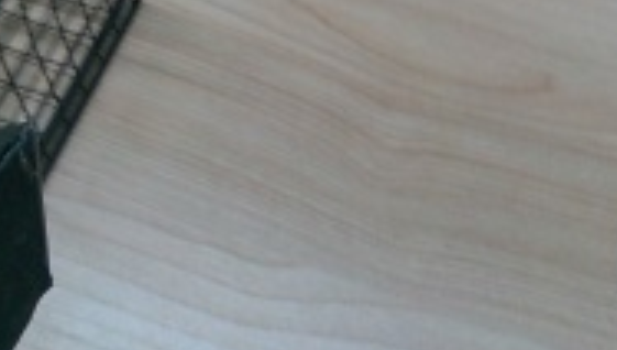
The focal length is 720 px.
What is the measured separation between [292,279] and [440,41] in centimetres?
10.3

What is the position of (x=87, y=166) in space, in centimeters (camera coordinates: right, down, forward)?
(-6.9, -0.3, 22.1)

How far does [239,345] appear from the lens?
20.3cm

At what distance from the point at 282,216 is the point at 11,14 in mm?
118

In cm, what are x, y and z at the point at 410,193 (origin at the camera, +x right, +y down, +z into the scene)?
(3.2, 0.5, 22.9)

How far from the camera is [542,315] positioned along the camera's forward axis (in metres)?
0.216

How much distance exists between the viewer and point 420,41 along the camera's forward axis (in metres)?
0.255

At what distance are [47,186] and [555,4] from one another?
0.192 m

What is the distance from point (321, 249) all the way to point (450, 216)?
0.042 metres

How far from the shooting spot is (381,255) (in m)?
0.219

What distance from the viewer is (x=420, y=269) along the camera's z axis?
218mm

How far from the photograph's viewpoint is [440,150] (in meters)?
0.236

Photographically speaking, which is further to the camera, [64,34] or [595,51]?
[595,51]

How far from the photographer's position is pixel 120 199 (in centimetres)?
21.8

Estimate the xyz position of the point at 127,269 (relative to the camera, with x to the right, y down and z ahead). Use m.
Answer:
(-0.053, 0.027, 0.209)

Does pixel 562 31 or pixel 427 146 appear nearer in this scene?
pixel 427 146

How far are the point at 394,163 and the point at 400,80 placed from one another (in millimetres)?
32

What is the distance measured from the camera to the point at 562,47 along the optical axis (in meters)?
0.260

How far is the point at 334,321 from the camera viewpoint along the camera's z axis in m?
0.209

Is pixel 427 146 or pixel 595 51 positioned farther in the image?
pixel 595 51

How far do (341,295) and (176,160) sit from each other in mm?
66
